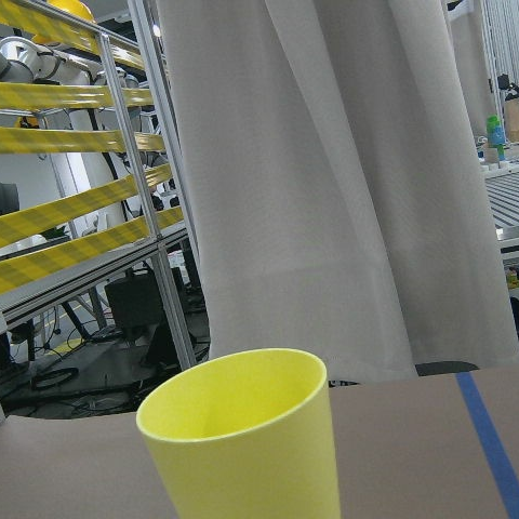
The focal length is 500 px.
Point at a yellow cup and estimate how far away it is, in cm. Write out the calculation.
Position in the image: (260, 448)
Opposite edges: (149, 448), (330, 430)
Apparent span = sqrt((330 - 149)^2 + (448 - 430)^2) = 182 px
Real span ≈ 6.4 cm
Distance = focal length * real span / apparent span = 500 * 6.4 / 182 = 17.6 cm
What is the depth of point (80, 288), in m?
1.652
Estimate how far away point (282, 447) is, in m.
0.167
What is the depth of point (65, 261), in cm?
164.2
